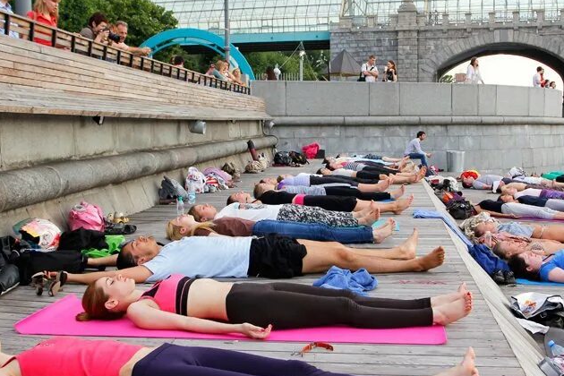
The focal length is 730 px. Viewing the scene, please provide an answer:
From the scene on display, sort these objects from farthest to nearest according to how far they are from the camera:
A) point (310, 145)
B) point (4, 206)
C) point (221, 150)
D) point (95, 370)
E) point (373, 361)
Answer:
point (310, 145)
point (221, 150)
point (4, 206)
point (373, 361)
point (95, 370)

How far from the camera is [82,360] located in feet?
10.9

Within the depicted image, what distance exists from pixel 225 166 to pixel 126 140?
4419 millimetres

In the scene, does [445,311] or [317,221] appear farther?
[317,221]

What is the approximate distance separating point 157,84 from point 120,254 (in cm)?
630

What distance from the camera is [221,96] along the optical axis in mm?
15988

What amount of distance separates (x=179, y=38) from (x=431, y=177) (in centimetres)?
1817

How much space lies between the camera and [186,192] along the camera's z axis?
11.8m

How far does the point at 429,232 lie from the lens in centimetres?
819

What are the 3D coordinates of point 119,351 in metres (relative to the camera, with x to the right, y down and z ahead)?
(-0.75, 0.75, 3.36)

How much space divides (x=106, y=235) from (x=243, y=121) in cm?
1085

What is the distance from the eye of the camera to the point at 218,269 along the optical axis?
6064 mm

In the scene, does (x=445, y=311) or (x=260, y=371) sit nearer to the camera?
(x=260, y=371)

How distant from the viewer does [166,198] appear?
11.1m

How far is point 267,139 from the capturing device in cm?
2013

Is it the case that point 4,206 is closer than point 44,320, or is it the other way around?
point 44,320

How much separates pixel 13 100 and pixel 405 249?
3739 mm

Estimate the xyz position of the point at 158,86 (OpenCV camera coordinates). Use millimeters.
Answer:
(-2037, -1683, 12142)

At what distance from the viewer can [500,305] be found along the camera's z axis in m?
5.72

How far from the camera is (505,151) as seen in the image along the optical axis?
2220cm

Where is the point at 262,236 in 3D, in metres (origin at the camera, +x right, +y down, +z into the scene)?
(-0.17, 0.43, 6.37)

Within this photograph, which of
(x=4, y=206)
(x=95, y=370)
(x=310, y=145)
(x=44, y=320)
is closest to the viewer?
(x=95, y=370)

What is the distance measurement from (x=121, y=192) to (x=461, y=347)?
6598mm
